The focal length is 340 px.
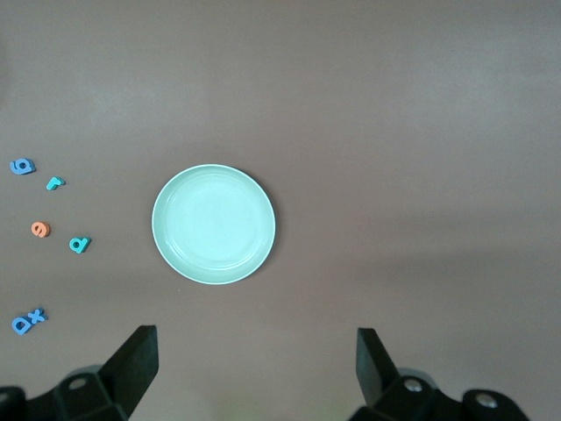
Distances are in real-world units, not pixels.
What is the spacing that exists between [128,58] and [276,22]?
0.235m

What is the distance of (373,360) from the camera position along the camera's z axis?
0.393 ft

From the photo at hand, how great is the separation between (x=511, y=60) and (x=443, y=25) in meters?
0.117

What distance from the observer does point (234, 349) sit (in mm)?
615

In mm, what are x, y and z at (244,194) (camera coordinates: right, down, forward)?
(-61, -29, 551)

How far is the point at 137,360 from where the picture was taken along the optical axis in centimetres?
12.8

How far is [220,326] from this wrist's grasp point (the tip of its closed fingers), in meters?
0.477

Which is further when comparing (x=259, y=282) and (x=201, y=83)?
(x=259, y=282)

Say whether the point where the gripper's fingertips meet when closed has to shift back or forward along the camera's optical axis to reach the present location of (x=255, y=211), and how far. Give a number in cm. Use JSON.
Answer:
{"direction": "forward", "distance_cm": 39.3}

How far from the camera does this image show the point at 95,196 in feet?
1.856

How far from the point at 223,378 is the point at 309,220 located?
33.9 cm

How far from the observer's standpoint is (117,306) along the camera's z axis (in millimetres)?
604

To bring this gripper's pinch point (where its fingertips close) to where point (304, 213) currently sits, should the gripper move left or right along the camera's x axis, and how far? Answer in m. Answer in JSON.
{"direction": "right", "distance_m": 0.047}

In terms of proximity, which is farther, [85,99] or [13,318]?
[13,318]

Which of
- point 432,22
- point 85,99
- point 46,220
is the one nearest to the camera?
point 432,22

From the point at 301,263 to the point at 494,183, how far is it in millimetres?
341

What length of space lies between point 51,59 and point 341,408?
2.546 feet

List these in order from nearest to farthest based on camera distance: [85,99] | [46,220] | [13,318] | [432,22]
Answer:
[432,22], [85,99], [46,220], [13,318]

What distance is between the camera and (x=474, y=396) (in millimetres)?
98

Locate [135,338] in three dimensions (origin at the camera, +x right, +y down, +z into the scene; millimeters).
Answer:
(-59, 51, 134)

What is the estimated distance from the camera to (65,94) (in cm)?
53.4

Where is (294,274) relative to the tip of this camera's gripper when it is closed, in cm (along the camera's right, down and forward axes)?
(3.0, 4.8, 41.9)

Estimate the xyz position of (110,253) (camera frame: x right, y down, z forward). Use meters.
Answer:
(-0.300, 0.073, 0.585)

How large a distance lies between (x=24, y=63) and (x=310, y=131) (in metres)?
0.460

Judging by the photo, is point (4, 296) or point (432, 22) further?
point (4, 296)

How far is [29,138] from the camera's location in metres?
0.549

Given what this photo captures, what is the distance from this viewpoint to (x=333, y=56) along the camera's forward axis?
1.683 feet
